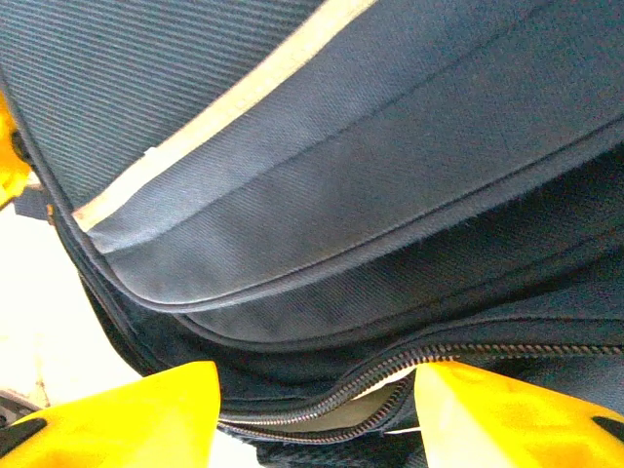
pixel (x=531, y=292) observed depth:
9.9 centimetres
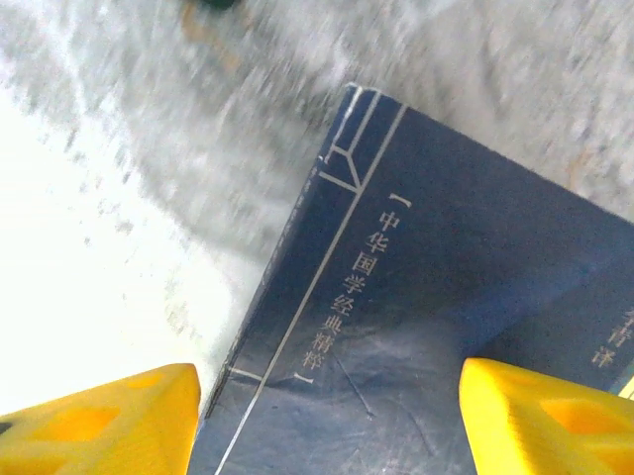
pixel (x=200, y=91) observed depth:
8.4 centimetres
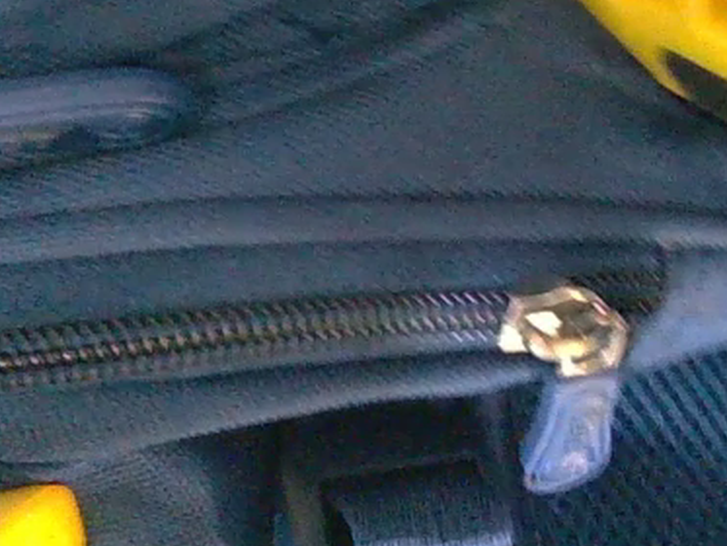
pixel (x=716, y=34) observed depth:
6.6 centimetres
